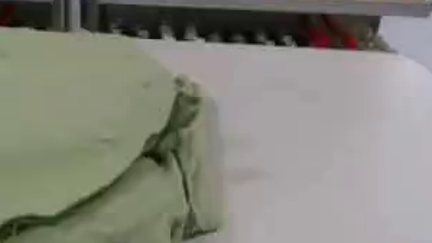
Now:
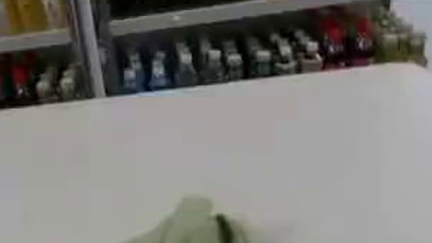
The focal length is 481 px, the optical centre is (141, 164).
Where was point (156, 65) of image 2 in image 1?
hidden
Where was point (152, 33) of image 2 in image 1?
[139, 9]
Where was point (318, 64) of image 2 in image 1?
hidden
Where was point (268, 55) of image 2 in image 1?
hidden
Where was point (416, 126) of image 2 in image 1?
[404, 106]
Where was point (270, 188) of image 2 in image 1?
[241, 136]
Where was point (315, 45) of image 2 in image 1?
hidden
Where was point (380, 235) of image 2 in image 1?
[358, 193]
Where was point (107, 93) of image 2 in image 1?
hidden
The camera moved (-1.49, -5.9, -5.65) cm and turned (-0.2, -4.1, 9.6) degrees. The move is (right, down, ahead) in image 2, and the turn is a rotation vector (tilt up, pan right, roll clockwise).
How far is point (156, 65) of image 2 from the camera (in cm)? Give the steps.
Same point in image 1: hidden, so can't triangulate
Depth ≈ 141.1 cm
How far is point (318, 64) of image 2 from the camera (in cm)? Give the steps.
Same point in image 1: hidden, so can't triangulate
Depth ≈ 132.9 cm
